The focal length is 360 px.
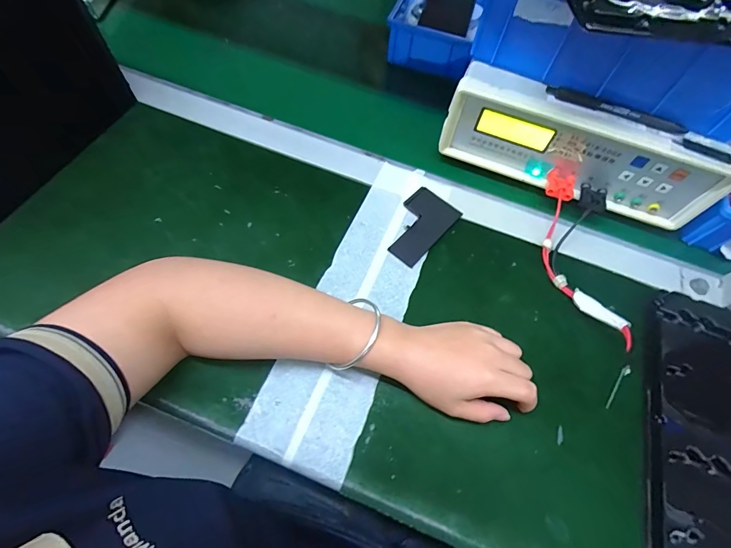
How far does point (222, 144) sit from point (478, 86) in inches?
12.03

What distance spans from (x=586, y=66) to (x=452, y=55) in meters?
0.213

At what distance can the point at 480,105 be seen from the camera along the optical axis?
0.394 metres

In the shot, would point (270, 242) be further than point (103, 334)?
Yes

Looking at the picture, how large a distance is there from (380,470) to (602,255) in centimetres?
33.6

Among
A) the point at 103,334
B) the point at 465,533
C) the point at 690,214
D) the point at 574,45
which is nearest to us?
the point at 103,334

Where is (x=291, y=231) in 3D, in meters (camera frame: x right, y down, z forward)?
(-0.081, -0.047, 0.398)

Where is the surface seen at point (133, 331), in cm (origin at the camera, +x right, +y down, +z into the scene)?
(-16.2, 4.0, 25.3)

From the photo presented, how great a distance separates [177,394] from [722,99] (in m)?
0.555

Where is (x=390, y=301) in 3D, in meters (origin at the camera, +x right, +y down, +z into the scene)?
(0.025, 0.028, 0.367)

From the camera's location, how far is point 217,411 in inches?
11.90

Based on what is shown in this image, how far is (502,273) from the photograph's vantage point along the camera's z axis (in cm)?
39.4

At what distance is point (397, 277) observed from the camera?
1.251ft

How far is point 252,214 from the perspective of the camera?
0.405 m

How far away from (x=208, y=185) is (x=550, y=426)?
43.0 centimetres

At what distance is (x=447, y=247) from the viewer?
1.320 feet

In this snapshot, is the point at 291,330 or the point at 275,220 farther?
the point at 275,220

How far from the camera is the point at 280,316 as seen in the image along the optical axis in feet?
0.951

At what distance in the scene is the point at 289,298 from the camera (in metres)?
0.301

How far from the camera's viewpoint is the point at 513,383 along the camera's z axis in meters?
0.287

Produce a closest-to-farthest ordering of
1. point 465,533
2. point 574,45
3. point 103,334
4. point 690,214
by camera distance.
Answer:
1. point 103,334
2. point 465,533
3. point 574,45
4. point 690,214

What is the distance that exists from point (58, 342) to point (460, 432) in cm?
30.0
